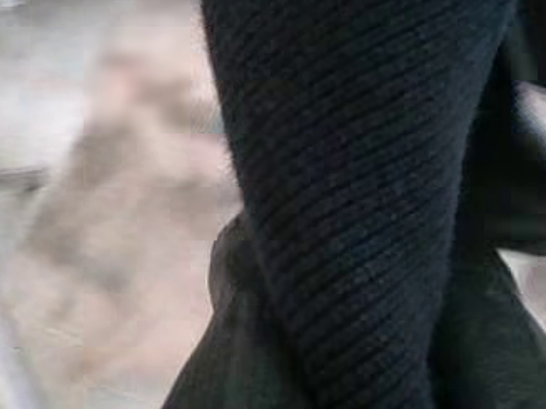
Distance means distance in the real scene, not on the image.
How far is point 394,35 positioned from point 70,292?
0.850 metres

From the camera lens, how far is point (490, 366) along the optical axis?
0.199 feet

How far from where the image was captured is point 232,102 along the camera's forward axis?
6.2 centimetres

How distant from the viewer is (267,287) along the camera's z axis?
0.205 ft

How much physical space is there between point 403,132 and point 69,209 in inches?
35.75

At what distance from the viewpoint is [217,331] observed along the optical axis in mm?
67

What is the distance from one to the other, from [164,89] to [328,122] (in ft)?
3.292

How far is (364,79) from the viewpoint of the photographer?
0.057m

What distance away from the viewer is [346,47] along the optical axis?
0.057 meters

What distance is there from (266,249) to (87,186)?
0.915 m

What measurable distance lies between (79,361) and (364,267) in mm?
809

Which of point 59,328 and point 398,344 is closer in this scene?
point 398,344

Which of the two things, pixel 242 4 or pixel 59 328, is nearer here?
pixel 242 4

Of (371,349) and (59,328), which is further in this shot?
(59,328)

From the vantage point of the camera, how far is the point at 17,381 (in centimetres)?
62.9

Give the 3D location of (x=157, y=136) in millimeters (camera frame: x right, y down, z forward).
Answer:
(-165, -97, 983)

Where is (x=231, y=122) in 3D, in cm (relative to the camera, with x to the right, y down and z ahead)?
(-0.4, -0.7, 6.2)

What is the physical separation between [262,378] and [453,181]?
0.081 feet

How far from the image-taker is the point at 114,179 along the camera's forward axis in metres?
0.945

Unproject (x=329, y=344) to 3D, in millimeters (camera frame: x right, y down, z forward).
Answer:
(5, 12, 57)

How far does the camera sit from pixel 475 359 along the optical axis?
0.203ft
